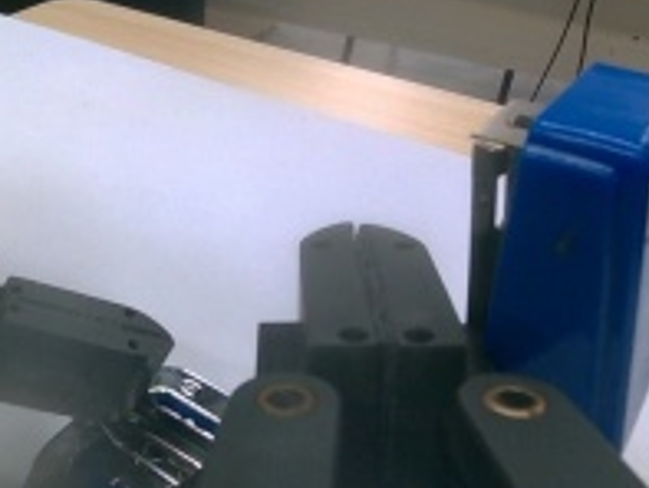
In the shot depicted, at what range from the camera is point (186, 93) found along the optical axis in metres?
0.364

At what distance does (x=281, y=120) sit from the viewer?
34.6 cm

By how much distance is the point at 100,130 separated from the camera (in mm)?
334

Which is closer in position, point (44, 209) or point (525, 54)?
point (44, 209)

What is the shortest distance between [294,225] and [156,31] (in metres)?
0.267

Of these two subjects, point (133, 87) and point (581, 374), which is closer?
point (581, 374)

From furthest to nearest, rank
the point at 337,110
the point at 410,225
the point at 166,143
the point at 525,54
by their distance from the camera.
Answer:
the point at 525,54
the point at 337,110
the point at 166,143
the point at 410,225

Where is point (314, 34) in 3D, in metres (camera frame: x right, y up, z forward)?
(-0.022, 0.452, 1.543)

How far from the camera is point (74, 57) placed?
1.294 feet

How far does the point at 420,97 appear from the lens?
0.419 m

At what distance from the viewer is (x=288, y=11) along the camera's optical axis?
1532 millimetres

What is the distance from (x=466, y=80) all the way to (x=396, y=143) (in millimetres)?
1179

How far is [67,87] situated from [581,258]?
1.134 feet

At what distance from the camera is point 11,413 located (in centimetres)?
20.4

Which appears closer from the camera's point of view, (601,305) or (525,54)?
(601,305)

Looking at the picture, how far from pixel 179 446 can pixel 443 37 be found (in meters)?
1.361

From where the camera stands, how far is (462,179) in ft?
1.012

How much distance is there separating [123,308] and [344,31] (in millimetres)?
1414

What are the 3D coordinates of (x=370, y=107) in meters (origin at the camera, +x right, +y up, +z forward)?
(0.026, 0.077, 0.405)

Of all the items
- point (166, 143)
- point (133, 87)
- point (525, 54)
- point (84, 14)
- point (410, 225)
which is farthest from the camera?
point (525, 54)

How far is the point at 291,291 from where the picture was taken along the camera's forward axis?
250 millimetres

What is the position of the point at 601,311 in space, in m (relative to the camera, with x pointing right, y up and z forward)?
(0.027, -0.006, 0.070)
